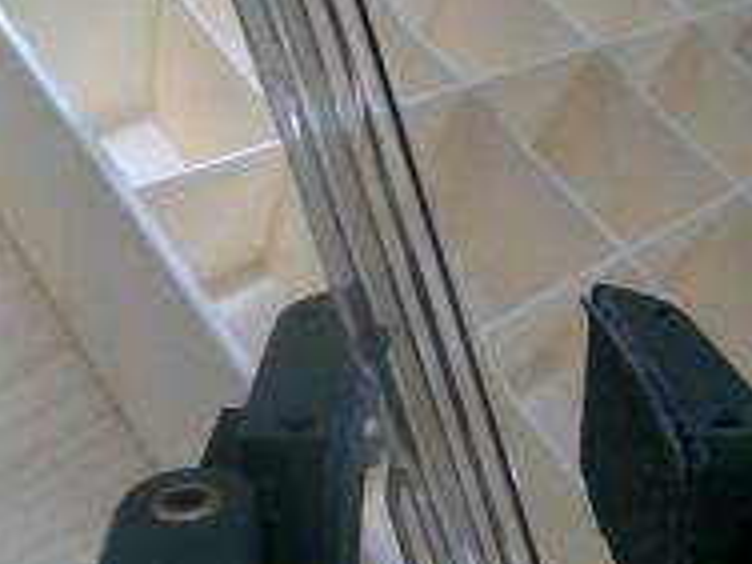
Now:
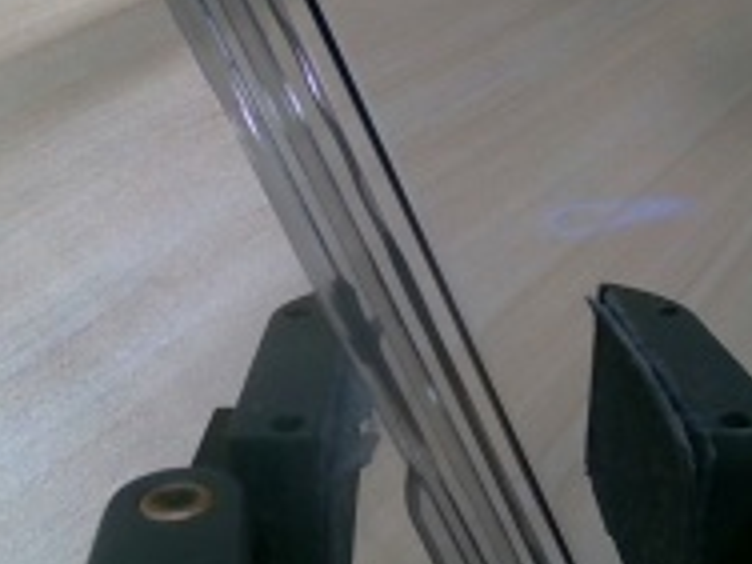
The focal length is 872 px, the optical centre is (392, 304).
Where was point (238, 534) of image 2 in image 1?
on the gripper
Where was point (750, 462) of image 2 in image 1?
on the gripper
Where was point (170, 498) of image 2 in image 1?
on the gripper
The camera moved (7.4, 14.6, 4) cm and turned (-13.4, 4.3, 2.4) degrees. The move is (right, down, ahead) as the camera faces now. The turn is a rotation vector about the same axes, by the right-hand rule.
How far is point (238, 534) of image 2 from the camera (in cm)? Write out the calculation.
In image 1: it moves with the camera, so can't triangulate
Depth ≈ 6.3 cm
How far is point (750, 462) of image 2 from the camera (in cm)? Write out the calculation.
In image 1: it moves with the camera, so can't triangulate
Depth ≈ 7.0 cm
